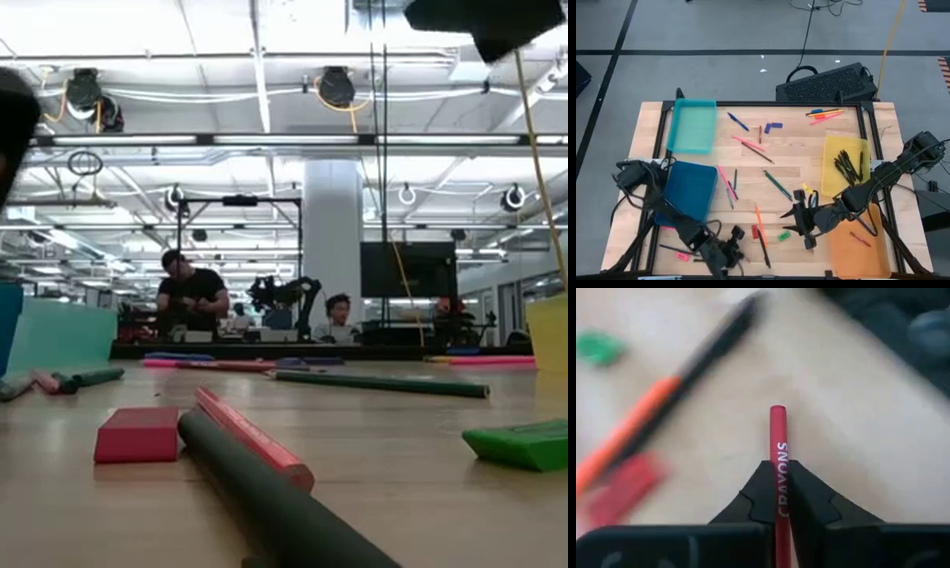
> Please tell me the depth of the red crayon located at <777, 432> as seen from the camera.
It's roughly 11 cm from the lens.
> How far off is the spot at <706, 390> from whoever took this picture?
Close to 15 cm.
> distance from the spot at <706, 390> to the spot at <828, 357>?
7 cm or so.
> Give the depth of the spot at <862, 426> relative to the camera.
It's about 12 cm away.
